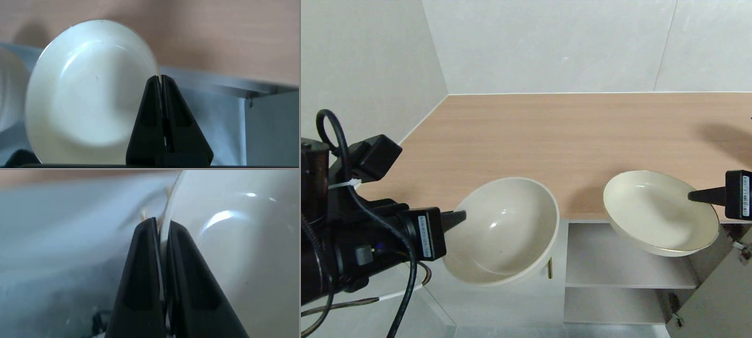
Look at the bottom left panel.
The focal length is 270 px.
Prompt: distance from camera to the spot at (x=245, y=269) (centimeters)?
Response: 16.0 cm, roughly.

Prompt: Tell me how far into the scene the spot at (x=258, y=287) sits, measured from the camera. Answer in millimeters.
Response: About 160 mm.

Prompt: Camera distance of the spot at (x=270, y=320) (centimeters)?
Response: 15.4 cm or so.

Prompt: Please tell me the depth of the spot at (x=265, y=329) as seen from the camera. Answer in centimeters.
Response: 15.2 cm.

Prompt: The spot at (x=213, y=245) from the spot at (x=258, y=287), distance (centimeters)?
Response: That's roughly 3.7 cm.

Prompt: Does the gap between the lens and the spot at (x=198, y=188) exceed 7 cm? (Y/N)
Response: Y.

